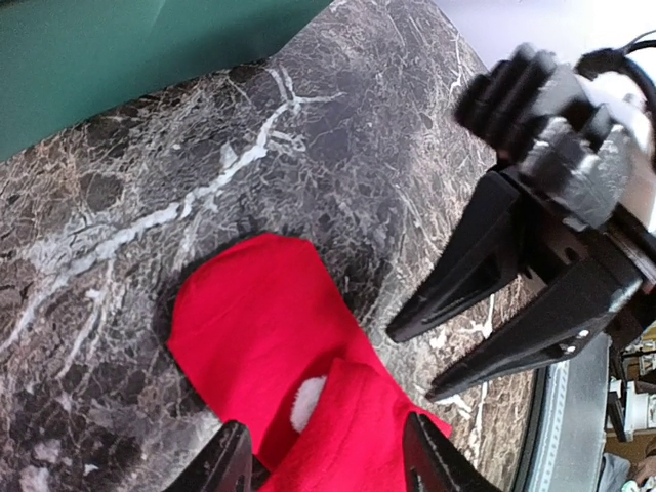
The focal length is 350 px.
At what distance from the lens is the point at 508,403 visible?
10.04 inches

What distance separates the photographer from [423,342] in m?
0.202

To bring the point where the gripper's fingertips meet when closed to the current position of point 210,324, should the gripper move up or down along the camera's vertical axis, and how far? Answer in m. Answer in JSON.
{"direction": "up", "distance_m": 0.024}

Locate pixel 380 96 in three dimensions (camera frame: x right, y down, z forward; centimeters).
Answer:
(4.5, -11.0, 23.9)

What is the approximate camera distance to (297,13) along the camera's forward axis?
5.35 inches

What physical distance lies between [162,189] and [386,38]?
252 mm

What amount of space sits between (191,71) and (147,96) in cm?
2.3

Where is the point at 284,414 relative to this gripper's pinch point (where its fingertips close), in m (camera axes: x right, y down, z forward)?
(-0.016, 0.017, 0.042)

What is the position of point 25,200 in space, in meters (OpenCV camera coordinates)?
(-0.106, -0.017, 0.095)

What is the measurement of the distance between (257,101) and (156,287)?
0.349ft

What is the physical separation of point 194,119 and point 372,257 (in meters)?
0.116

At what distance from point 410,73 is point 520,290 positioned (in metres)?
0.233

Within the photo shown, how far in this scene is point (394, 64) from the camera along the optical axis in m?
0.267

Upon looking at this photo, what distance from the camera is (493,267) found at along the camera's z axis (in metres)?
0.138

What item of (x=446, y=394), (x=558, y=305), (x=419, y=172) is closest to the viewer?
(x=558, y=305)

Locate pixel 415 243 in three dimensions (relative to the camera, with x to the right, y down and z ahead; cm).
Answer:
(6.1, -0.3, 21.9)

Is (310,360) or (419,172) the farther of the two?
(419,172)

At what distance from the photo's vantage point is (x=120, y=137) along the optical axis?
123 mm

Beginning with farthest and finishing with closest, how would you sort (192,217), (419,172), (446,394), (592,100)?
1. (419,172)
2. (192,217)
3. (446,394)
4. (592,100)

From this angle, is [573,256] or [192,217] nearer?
[573,256]

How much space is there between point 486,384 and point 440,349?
0.070 m

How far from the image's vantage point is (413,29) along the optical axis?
322 mm

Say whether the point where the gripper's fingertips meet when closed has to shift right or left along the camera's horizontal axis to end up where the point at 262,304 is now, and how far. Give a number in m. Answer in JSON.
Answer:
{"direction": "left", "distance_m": 0.025}

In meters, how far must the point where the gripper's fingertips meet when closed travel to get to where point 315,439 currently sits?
0.039

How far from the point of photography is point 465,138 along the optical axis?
313mm

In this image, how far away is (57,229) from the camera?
4.02 inches

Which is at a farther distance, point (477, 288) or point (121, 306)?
point (477, 288)
